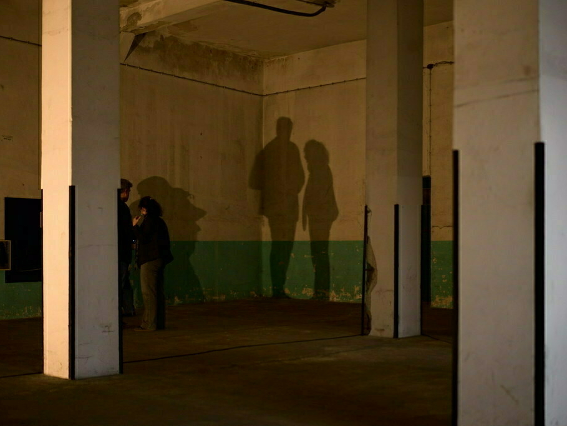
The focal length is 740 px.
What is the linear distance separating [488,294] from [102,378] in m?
3.34

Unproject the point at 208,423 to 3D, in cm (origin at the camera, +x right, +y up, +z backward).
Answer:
(-45, -125, -443)

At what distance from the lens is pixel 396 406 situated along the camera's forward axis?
193 inches

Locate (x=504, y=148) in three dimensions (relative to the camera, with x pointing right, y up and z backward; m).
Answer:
(1.12, 0.32, -3.76)

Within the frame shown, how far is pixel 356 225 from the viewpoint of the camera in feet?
42.4

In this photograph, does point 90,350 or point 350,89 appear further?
point 350,89

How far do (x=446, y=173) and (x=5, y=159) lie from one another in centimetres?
660

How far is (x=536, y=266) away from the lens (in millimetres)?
3634

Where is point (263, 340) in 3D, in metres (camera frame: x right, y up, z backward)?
(-0.22, -1.38, -8.11)

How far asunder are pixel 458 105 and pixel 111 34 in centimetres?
336

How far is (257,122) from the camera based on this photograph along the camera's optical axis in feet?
47.0

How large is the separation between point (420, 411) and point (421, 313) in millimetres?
3876

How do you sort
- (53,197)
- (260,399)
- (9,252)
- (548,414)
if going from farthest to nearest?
(9,252) → (53,197) → (260,399) → (548,414)

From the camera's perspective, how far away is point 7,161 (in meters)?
10.5

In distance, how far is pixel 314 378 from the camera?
5.90 m

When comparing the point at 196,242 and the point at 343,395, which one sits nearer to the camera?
the point at 343,395

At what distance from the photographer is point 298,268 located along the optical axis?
1376 centimetres

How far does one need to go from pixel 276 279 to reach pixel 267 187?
5.82 feet

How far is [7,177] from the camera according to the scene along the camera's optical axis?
34.4 ft

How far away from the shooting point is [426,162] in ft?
39.6

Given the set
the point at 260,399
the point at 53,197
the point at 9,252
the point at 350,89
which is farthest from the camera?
the point at 350,89

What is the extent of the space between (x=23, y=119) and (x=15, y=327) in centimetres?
307

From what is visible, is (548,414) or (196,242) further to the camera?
(196,242)
